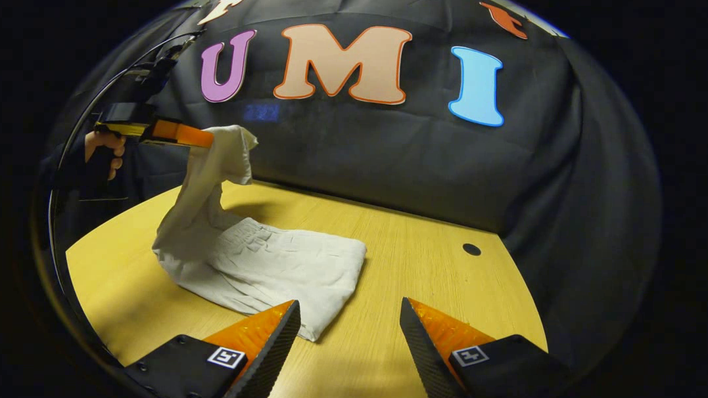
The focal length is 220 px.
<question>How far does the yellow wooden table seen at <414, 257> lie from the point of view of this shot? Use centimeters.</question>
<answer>42.6 centimeters</answer>
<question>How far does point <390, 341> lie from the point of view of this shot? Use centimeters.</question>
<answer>22.4 centimeters</answer>
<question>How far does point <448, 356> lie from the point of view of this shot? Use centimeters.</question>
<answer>6.2 centimeters</answer>
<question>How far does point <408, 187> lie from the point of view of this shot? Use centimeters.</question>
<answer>59.9 centimeters</answer>
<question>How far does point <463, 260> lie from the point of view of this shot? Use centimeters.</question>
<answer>42.9 centimeters</answer>
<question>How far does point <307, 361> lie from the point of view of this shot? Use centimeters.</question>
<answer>17.9 centimeters</answer>
